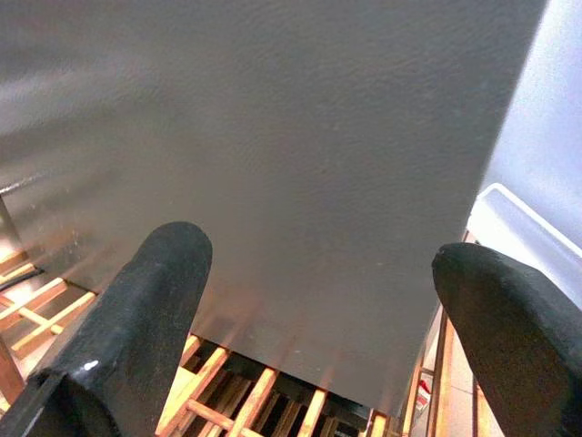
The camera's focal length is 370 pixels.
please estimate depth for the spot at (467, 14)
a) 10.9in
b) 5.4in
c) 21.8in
b)
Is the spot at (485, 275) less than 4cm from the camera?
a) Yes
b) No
b)
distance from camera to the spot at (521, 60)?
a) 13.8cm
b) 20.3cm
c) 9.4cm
a)
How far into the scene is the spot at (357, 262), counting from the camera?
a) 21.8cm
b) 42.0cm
a)
